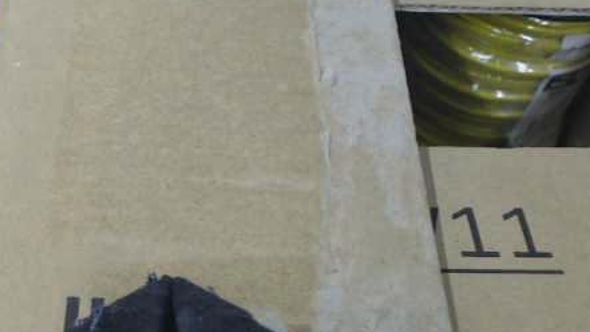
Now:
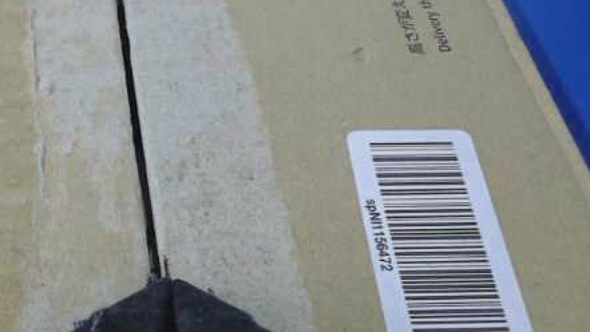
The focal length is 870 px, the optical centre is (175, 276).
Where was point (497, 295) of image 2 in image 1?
out of view
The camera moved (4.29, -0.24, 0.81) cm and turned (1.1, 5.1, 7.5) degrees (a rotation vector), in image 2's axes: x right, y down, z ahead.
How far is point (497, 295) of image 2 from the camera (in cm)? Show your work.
Match in image 1: out of view, so can't triangulate
Estimated depth ~ 17.3 cm
